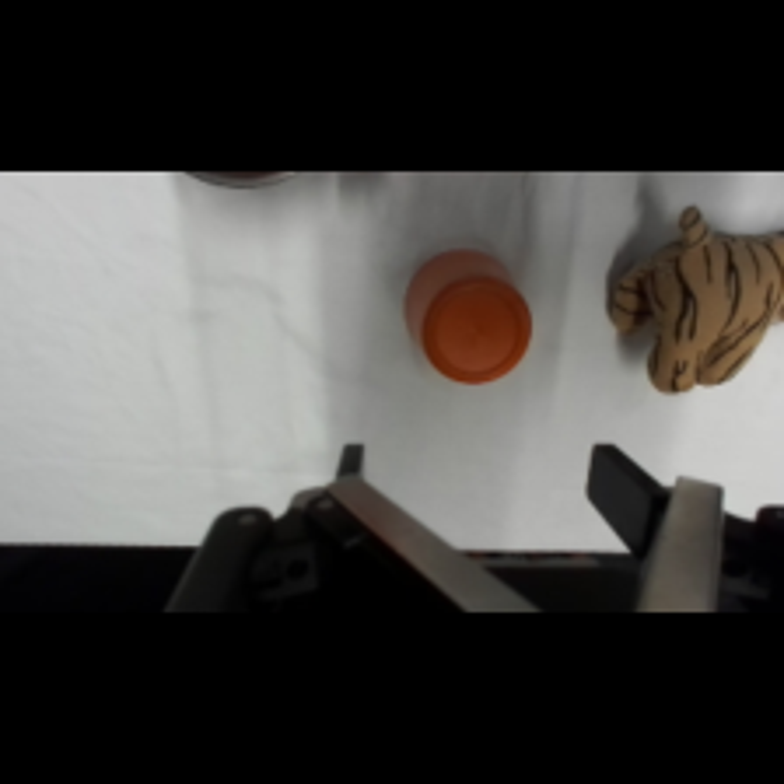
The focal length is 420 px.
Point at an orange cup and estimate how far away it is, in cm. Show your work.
Position in the image: (467, 313)
Endpoints: (422, 344), (513, 292)
Size in pixels = √((513 − 422)² + (344 − 292)²) = 105 px
Actual size ≈ 5.2 cm
Depth = focal length × actual size / size in pixels = 420 × 5.2 / 105 = 20.8 cm
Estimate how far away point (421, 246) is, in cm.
28.5
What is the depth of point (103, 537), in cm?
38.0
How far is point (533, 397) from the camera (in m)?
0.32
